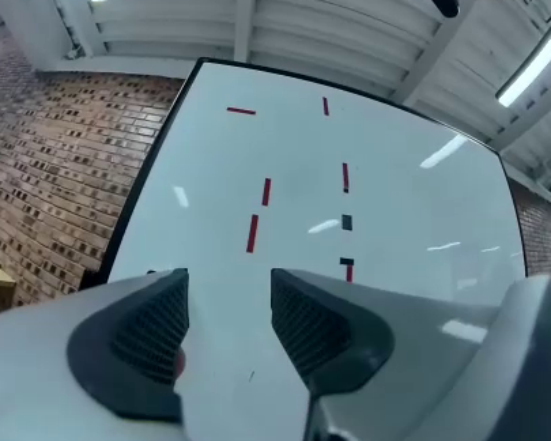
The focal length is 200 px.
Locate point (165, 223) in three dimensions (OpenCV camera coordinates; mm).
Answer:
(-176, 11, 304)

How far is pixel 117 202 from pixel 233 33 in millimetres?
1575

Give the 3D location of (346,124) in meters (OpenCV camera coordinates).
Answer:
(0.176, -0.219, 0.452)

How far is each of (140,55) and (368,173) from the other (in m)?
2.341

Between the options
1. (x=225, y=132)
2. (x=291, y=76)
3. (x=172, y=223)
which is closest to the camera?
(x=172, y=223)

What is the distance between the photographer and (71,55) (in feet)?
3.215

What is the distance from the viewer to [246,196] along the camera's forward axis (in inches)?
13.78

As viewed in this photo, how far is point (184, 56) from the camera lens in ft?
4.578

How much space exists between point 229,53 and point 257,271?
1.929 meters

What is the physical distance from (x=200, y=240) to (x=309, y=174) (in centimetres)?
23.2

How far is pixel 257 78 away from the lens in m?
0.436

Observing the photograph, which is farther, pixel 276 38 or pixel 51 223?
pixel 276 38

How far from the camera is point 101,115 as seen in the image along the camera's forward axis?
991 millimetres

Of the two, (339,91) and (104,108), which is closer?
(339,91)

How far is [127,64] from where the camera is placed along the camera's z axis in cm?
114.2

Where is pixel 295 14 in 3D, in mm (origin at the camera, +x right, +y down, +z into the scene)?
(236, -1470, 1050)

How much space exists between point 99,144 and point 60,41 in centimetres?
162.4

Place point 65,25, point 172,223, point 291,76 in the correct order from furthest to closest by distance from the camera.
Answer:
point 65,25 → point 291,76 → point 172,223

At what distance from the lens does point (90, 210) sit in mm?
872

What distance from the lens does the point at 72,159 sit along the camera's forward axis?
0.882m

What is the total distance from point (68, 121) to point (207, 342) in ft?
5.804

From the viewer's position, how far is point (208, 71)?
41.0cm

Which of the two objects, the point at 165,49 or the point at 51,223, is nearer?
the point at 51,223
